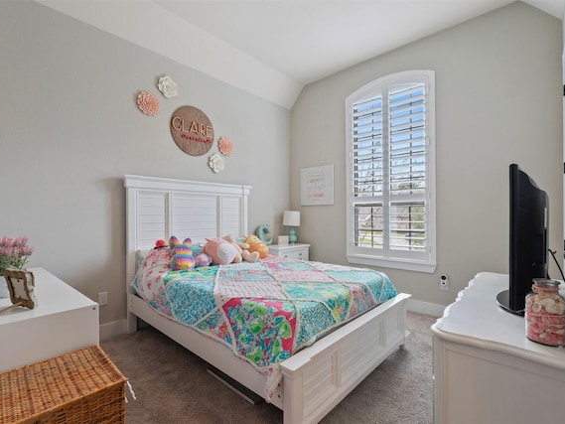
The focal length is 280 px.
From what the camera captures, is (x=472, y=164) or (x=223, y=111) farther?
(x=223, y=111)

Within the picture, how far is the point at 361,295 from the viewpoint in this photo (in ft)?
6.30

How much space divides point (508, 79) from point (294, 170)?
2.58 m

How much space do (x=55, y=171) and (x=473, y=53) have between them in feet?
13.0

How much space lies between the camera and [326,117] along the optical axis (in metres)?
3.94

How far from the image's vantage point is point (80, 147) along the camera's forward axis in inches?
91.4

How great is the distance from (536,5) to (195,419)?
401cm

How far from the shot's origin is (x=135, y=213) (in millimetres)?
2562

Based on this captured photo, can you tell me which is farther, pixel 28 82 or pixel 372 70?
pixel 372 70

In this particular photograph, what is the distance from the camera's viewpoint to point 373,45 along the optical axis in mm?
3232

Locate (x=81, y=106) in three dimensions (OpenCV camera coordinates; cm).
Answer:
(-172, -90, 233)

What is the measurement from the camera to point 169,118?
114 inches

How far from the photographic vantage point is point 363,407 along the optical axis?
1622mm

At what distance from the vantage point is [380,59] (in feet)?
11.3

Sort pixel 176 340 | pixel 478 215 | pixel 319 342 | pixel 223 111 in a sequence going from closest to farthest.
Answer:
pixel 319 342
pixel 176 340
pixel 478 215
pixel 223 111

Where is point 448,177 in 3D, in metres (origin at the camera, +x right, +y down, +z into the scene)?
(1.71, -0.36, 2.99)

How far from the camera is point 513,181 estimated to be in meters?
1.05

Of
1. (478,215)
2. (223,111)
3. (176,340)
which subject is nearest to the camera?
(176,340)

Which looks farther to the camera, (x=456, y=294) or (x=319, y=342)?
(x=456, y=294)

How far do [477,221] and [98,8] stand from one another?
3.95m

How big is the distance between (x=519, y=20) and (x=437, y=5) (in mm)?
721

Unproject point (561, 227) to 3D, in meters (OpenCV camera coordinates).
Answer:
(2.27, 0.13, 2.39)

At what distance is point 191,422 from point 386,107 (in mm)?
3460
